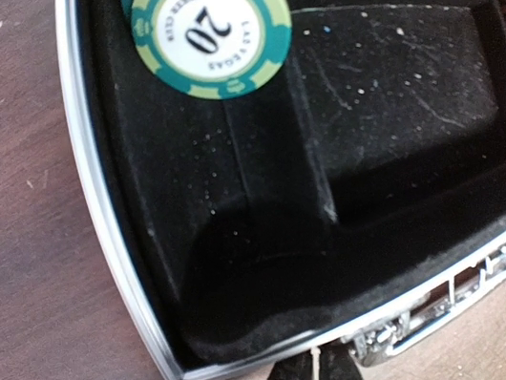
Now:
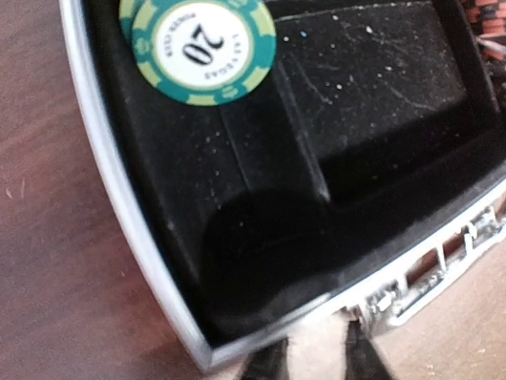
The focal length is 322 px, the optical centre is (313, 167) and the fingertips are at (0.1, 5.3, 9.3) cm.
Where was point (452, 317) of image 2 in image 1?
[483, 318]
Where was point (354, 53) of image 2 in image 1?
[381, 56]
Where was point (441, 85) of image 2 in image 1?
[473, 100]
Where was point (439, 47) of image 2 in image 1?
[474, 58]
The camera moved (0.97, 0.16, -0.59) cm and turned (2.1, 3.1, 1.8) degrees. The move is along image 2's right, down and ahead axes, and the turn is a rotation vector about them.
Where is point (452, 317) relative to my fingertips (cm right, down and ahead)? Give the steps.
Same point in image 1: (483, 318)
Lens distortion: too large to triangulate
Depth by eye ≈ 14.2 cm
Right of the camera ≈ 7.0 cm
Down from the camera ≈ 7.6 cm
Offset = (right, down, depth) - fingertips = (7.0, 7.6, 14.2) - (0.1, 5.3, 9.3) = (6.9, 2.3, 4.9) cm
Is that point where the fingertips would close? no
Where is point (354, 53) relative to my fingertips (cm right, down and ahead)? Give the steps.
Same point in image 1: (381, 56)
Lens distortion: too large to triangulate
Depth by eye ≈ 11.8 cm
Right of the camera ≈ 1.6 cm
Down from the camera ≈ -4.4 cm
Offset = (right, down, depth) - fingertips = (1.6, -4.4, 11.8) - (0.1, 5.3, 9.3) = (1.5, -9.7, 2.5) cm
Is that point where the fingertips would close? no
